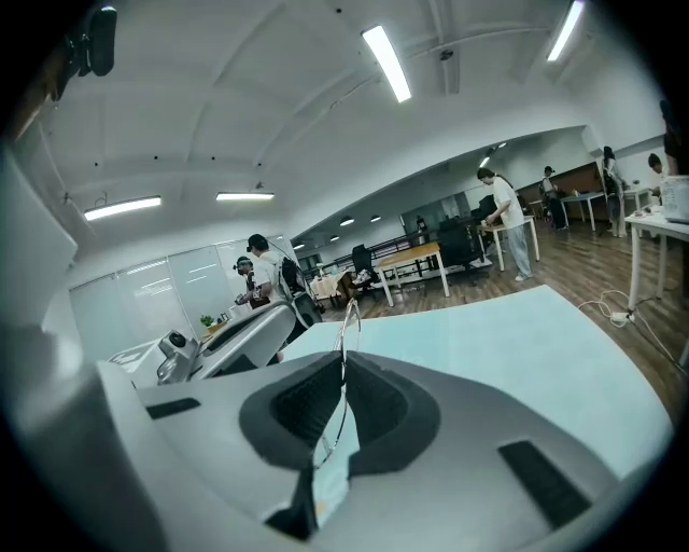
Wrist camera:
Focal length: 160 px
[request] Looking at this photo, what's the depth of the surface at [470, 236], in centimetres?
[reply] 243.5
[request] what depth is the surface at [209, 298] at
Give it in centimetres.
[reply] 259.7
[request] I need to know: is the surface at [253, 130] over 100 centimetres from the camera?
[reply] Yes.
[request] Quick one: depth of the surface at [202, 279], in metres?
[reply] 2.589
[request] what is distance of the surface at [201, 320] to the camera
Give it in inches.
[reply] 79.6
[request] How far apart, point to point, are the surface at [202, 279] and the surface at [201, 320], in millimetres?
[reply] 983
